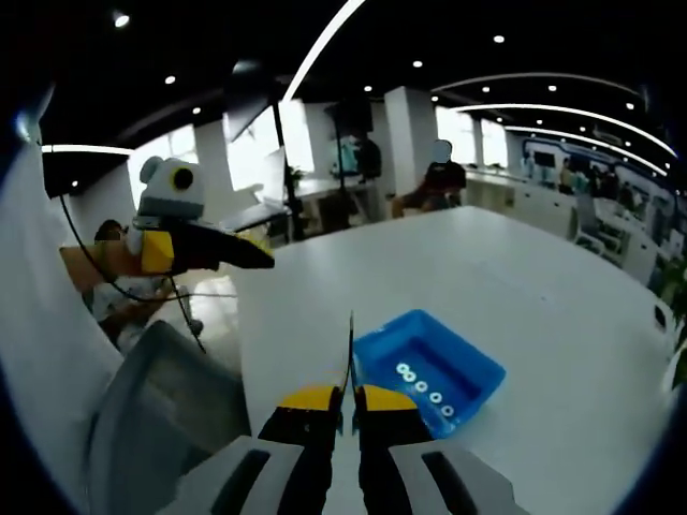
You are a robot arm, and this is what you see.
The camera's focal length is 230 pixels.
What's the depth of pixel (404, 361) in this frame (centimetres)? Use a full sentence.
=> The depth of pixel (404, 361) is 31 cm.
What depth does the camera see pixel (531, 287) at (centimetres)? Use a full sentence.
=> The camera is separated from pixel (531, 287) by 41 cm.
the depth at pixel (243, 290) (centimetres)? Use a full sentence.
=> Relative to the camera, pixel (243, 290) sits at a depth of 55 cm.
